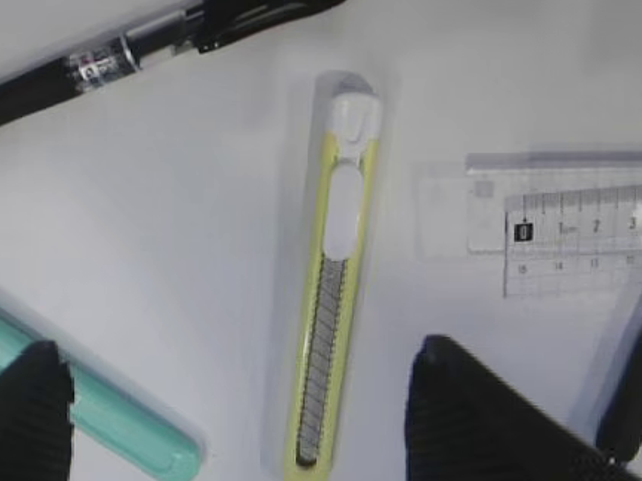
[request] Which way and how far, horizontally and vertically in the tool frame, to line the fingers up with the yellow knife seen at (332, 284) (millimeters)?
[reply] right 31, down 37
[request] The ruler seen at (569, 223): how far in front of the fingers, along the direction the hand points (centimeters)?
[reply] 7.5
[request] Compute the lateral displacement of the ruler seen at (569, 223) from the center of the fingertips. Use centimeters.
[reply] right 9.2
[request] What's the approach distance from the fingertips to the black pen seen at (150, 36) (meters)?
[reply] 0.105
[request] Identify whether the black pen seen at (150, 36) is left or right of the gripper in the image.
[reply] left
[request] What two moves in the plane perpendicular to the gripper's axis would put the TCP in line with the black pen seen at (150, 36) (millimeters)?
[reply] left 20, up 32
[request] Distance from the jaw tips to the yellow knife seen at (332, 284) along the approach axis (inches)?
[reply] 3.4
